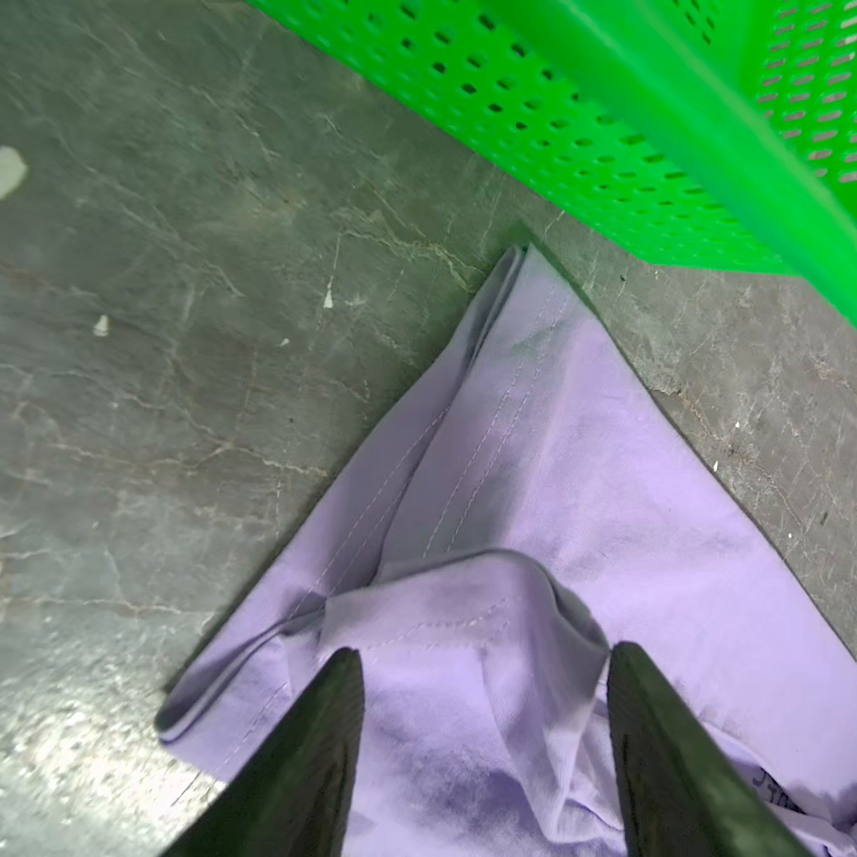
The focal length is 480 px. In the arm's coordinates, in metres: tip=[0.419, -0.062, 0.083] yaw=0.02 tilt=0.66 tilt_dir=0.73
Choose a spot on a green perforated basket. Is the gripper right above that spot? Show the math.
Green perforated basket: pixel (692, 134)
Where the gripper would land: (375, 574)
Offset right in the image: about 0.027 m
Offset up in the image: about 0.094 m
Image right, in the arm's axes = (cos(yaw), sin(yaw)) = (cos(0.02), sin(0.02)) = (1.000, 0.020)
Image up, in the arm's axes = (-sin(yaw), cos(yaw)) = (-0.020, 1.000)
Move = offset right * image right + offset up * image up = 0.027 * (1.000, 0.020) + 0.094 * (-0.020, 1.000) = (0.025, 0.095) m
New position = tip + move = (0.419, -0.062) + (0.025, 0.095) = (0.444, 0.033) m
Length of the move = sqrt(0.025^2 + 0.095^2) = 0.098 m
Lined up (within 0.02 m)? 0.098 >= 0.02, so no
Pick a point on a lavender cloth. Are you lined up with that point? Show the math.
Lavender cloth: pixel (543, 459)
Where the gripper would land: (375, 574)
Offset right in the image: about 0.066 m
Offset up in the image: about 0.028 m
Image right, in the arm's axes = (cos(yaw), sin(yaw)) = (cos(0.02), sin(0.02)) = (1.000, 0.020)
Image up, in the arm's axes = (-sin(yaw), cos(yaw)) = (-0.020, 1.000)
Move = offset right * image right + offset up * image up = 0.066 * (1.000, 0.020) + 0.028 * (-0.020, 1.000) = (0.065, 0.029) m
New position = tip + move = (0.419, -0.062) + (0.065, 0.029) = (0.484, -0.033) m
Length of the move = sqrt(0.065^2 + 0.029^2) = 0.071 m
Lined up (within 0.02 m)? 0.071 >= 0.02, so no
